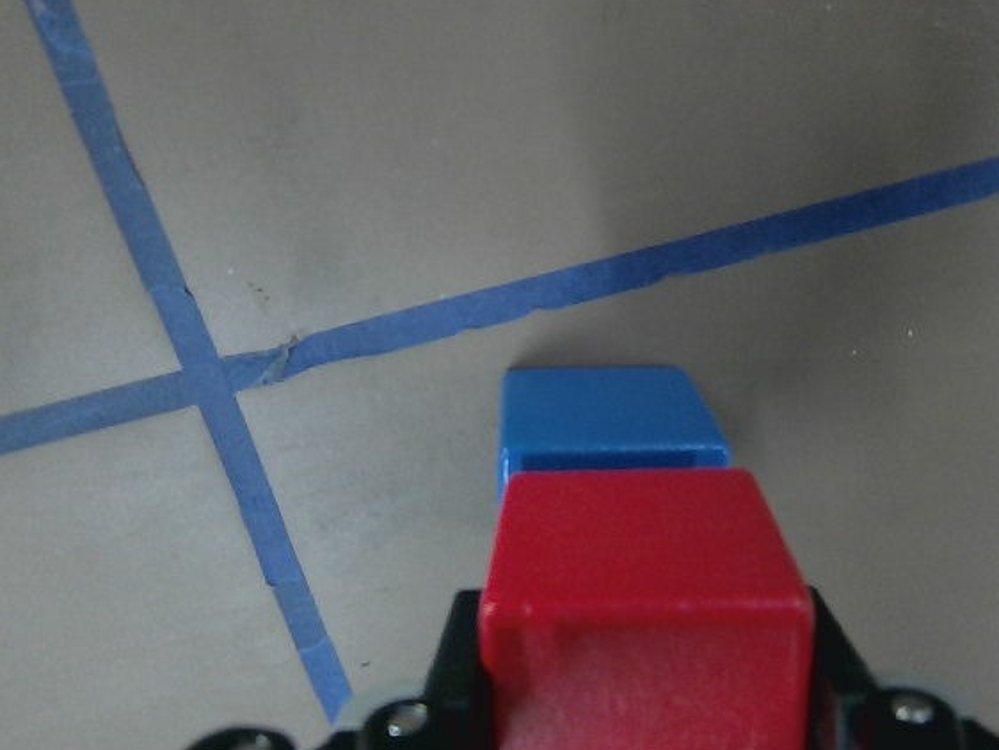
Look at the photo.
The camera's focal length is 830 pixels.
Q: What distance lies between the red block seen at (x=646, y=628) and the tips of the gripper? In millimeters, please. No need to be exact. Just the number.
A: 39
